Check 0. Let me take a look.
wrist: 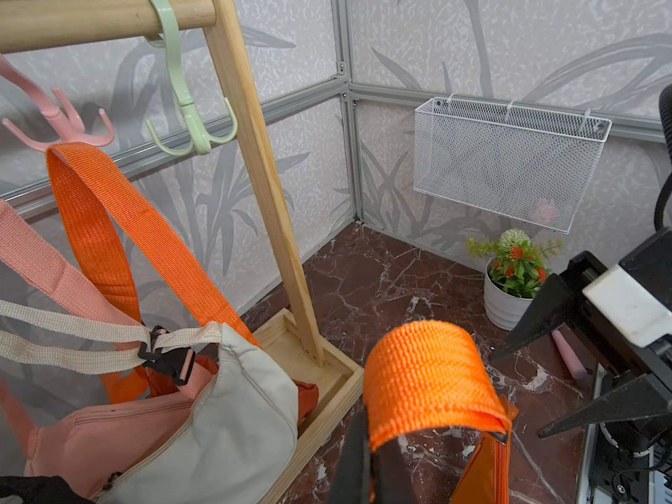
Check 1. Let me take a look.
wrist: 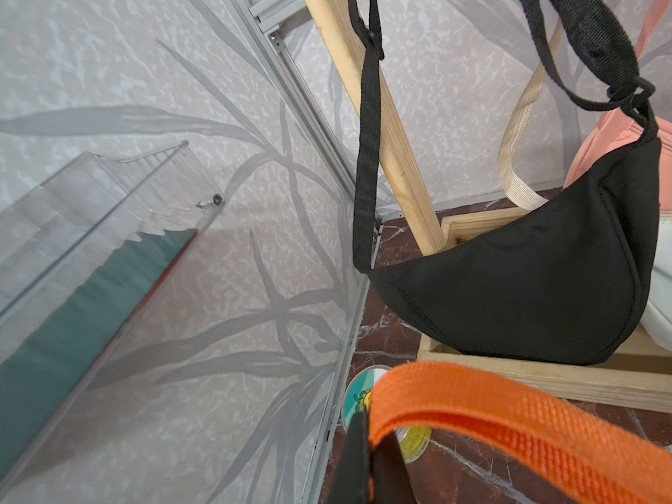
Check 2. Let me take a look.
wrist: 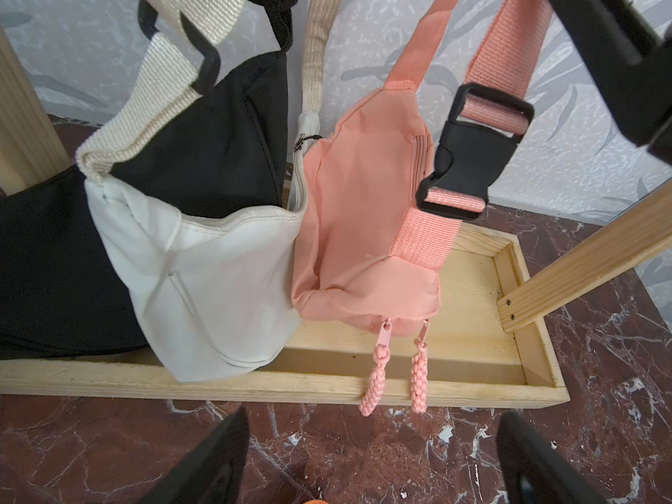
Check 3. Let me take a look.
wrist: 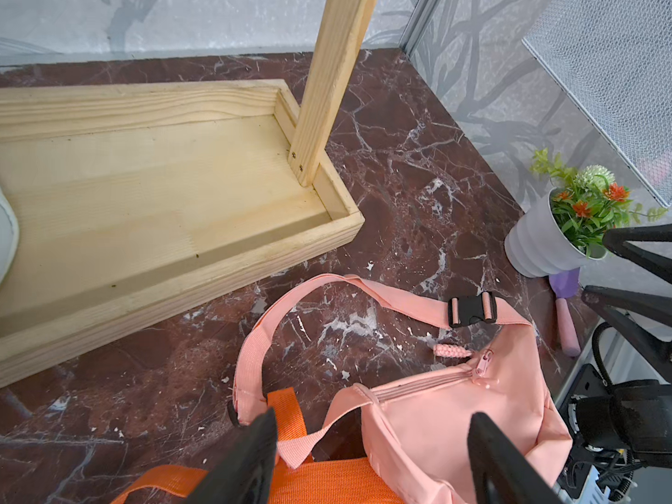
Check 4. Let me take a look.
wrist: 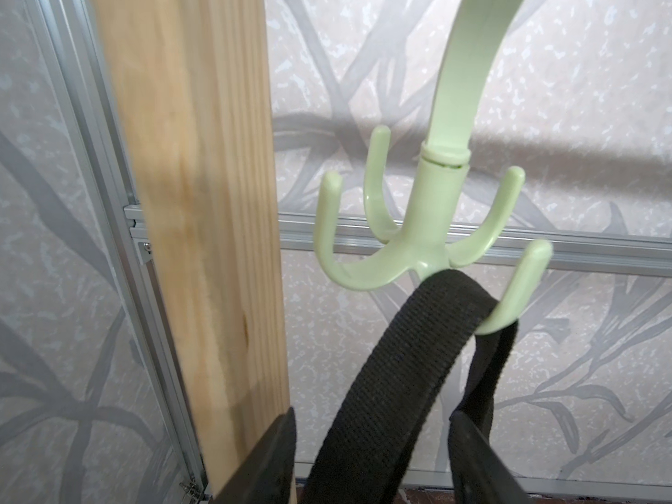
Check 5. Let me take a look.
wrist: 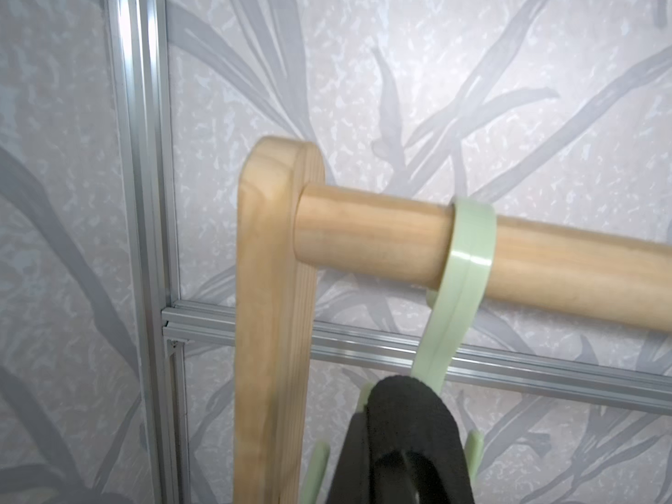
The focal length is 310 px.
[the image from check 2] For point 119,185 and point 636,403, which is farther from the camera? It's point 636,403.
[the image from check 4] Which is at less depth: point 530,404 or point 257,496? Point 257,496 sits closer.
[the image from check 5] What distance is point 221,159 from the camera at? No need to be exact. Its depth is about 35 centimetres.
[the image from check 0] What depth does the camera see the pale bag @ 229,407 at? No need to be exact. It's about 41 centimetres away.
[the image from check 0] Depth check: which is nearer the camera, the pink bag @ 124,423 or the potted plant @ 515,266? That's the pink bag.
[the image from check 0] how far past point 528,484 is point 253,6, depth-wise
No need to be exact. 18 centimetres farther.
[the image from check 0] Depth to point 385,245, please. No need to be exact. Around 90 centimetres.
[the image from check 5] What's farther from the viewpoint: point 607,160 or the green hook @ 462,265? point 607,160
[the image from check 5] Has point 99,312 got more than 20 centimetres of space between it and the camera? yes
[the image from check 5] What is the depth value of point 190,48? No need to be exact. It's 33 centimetres away.
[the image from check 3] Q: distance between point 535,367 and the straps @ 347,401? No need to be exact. My estimate is 24 centimetres.
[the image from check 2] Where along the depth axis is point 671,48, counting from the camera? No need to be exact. It's 7 centimetres away.
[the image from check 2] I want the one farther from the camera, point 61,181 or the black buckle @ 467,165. Point 61,181 is further.
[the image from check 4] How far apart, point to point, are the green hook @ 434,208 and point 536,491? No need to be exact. My estimate is 59 centimetres.
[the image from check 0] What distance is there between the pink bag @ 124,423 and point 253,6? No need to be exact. Close to 69 centimetres.
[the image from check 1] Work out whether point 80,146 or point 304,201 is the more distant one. That would be point 304,201.
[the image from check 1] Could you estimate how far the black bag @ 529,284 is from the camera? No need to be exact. About 30 centimetres.
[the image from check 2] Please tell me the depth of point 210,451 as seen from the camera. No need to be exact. Close to 8 centimetres.
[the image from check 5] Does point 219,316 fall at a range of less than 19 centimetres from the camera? no
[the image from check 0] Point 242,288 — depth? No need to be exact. Close to 81 centimetres.
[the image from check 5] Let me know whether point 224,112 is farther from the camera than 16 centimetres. yes
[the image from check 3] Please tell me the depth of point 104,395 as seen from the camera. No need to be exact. Point 104,395 sits about 29 centimetres away.
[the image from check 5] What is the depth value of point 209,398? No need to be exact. It's roughly 44 centimetres from the lens.
